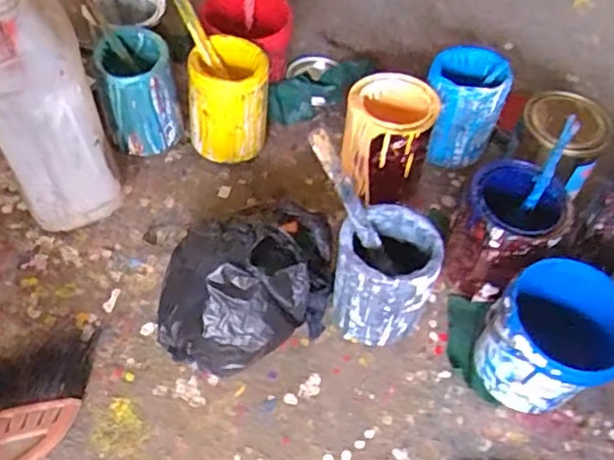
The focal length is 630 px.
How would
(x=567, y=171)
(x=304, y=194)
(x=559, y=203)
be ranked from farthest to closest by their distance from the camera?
(x=304, y=194), (x=567, y=171), (x=559, y=203)

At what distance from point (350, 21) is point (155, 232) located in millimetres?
506

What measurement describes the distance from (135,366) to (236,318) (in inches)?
5.18

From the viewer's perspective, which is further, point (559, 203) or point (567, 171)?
point (567, 171)

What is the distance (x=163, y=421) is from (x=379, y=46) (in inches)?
25.80

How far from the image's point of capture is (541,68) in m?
0.964

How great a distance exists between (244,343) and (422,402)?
20.1cm

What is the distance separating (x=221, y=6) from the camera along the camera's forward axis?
2.863 feet

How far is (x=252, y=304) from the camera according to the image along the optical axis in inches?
24.42

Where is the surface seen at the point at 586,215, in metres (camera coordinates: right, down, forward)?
(0.318, -0.017, 0.713)

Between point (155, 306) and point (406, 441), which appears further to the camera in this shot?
point (155, 306)

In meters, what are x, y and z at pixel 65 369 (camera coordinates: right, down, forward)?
(-0.254, 0.147, 0.657)

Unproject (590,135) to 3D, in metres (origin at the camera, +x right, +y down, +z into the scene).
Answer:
(0.329, -0.110, 0.726)

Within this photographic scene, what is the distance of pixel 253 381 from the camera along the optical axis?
66.4 centimetres

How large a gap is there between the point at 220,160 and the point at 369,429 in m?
0.385

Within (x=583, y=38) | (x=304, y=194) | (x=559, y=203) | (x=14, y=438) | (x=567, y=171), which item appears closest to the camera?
(x=14, y=438)

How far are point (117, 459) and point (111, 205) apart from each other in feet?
0.957

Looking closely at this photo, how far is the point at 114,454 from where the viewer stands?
0.611 m

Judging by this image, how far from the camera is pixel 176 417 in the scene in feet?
2.093

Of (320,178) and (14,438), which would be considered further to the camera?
(320,178)

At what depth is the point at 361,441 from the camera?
63.6 centimetres

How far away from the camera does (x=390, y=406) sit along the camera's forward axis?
0.660 metres

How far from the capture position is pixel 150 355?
0.672m
